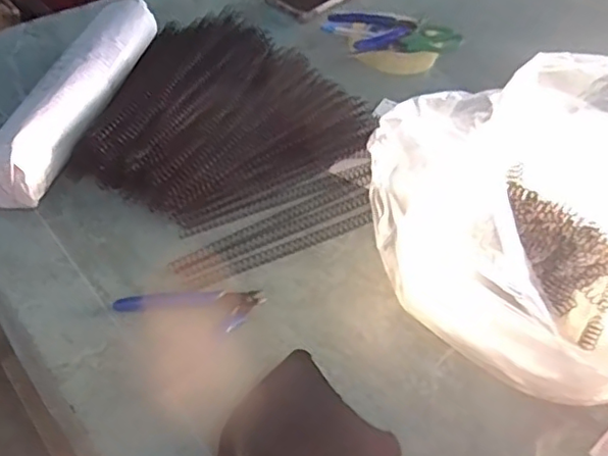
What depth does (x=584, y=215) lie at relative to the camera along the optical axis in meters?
0.647

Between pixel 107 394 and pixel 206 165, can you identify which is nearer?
pixel 107 394

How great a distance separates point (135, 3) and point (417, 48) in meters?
0.351

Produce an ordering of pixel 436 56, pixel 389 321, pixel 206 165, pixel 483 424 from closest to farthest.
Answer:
pixel 483 424 → pixel 389 321 → pixel 206 165 → pixel 436 56

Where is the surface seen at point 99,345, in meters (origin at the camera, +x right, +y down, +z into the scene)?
(-0.161, 0.093, 0.454)

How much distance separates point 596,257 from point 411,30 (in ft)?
1.222

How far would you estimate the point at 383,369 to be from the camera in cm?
49.9

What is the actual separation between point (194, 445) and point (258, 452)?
0.047m

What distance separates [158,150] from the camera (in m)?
0.578

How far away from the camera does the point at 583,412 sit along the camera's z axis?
0.511m

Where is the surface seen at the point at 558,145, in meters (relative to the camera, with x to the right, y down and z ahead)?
(0.239, -0.078, 0.672)

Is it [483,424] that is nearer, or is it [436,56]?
[483,424]

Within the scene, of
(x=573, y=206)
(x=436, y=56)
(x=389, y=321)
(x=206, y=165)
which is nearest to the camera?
(x=389, y=321)

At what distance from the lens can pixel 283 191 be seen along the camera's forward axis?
0.607m

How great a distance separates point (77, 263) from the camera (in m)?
0.507

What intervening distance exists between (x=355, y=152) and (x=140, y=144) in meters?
0.225

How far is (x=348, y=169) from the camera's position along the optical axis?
0.643m

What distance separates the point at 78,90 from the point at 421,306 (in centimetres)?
37.9

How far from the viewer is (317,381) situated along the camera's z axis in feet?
1.437

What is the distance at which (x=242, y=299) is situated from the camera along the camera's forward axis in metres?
0.505

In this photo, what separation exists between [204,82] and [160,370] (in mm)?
323

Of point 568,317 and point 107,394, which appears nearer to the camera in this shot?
point 107,394

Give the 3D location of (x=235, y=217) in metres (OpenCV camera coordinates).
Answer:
(-0.067, -0.010, 0.577)
